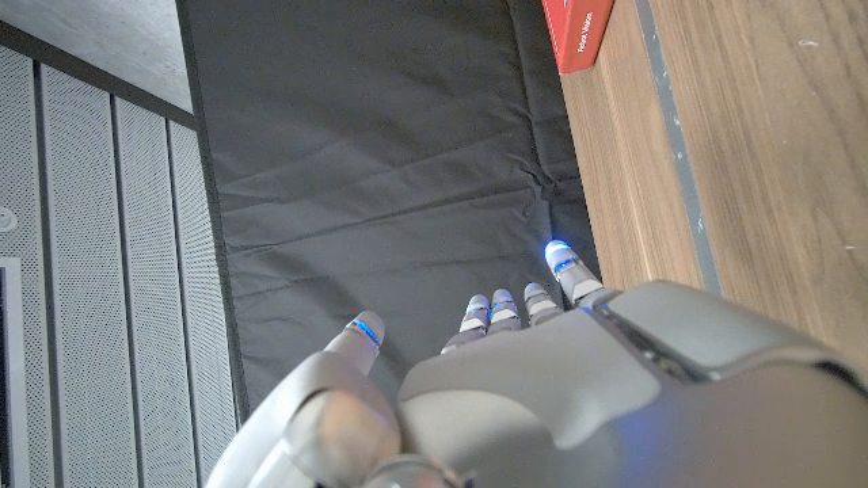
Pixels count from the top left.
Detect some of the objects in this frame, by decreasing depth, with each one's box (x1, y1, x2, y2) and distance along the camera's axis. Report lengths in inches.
1. black fabric sheet: [179, 0, 597, 408]; 24.4 in
2. red box: [542, 0, 614, 75]; 12.0 in

